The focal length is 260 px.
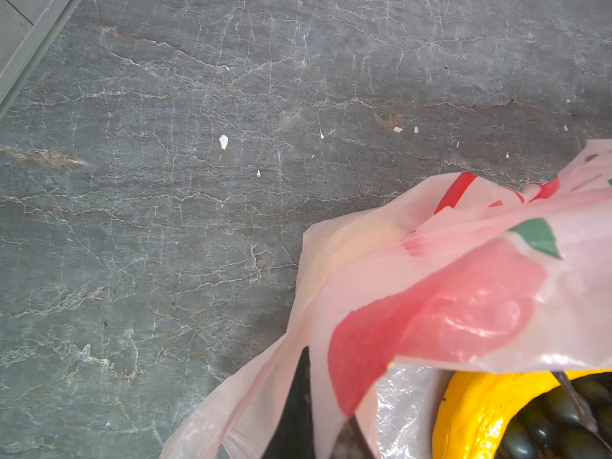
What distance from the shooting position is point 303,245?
175 mm

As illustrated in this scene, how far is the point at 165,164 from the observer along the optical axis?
18.3 centimetres

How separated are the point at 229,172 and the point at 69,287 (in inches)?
4.72

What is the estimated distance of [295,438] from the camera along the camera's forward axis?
0.059 meters

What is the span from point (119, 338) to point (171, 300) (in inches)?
1.41

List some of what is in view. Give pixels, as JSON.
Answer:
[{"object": "plastic bag", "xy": [469, 278]}]

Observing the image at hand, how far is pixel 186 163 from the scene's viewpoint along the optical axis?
0.183 metres

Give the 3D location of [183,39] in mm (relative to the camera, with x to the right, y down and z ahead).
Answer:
(-95, -139, 199)

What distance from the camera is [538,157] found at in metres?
0.187

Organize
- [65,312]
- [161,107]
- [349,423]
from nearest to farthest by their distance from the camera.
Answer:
[349,423] → [65,312] → [161,107]

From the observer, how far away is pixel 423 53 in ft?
0.655

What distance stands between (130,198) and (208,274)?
0.073m

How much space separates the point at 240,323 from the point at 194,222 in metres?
0.070

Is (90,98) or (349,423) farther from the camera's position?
(90,98)

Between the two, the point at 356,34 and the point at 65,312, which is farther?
the point at 356,34

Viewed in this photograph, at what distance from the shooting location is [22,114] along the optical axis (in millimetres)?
188

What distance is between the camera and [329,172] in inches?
7.22

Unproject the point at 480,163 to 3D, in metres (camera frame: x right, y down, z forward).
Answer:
(0.133, -0.047, 0.186)
